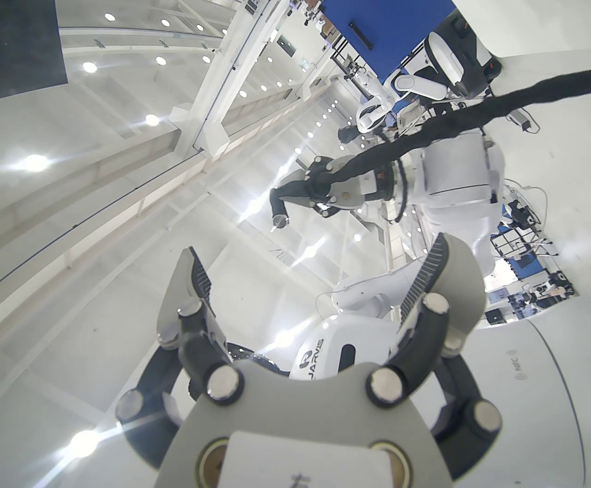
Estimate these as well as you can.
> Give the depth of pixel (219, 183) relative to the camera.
Its depth is about 4.41 meters.
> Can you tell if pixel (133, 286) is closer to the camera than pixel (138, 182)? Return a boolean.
True
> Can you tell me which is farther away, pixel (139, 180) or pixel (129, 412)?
Looks like pixel (139, 180).
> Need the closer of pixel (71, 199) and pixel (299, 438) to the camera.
pixel (299, 438)
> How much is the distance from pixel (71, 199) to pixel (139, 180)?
About 0.96 meters, straight-line.
